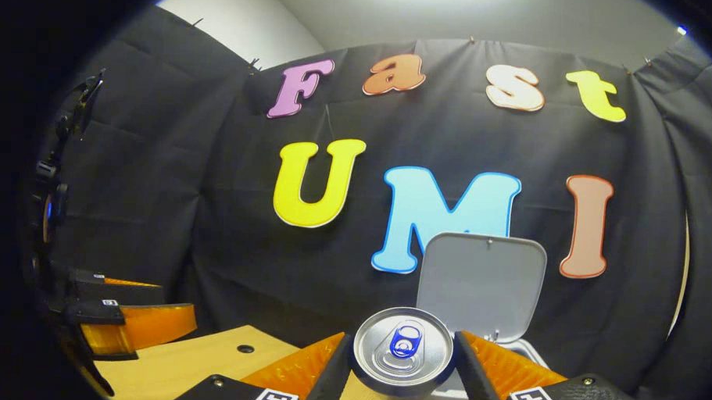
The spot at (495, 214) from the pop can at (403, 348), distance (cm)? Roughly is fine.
50
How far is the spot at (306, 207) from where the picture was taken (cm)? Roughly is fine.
72
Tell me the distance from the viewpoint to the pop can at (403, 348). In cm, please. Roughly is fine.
11
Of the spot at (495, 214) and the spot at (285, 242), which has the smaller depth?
spot at (495, 214)
